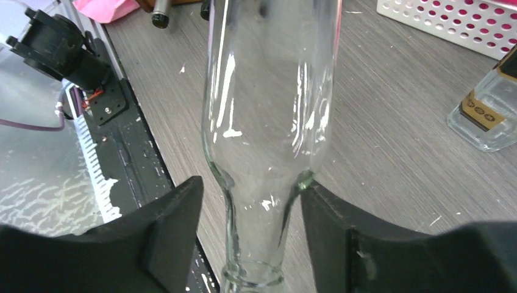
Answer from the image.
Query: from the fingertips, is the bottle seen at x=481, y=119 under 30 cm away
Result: Yes
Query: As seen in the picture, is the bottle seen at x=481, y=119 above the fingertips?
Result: Yes
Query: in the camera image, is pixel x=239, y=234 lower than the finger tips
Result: Yes
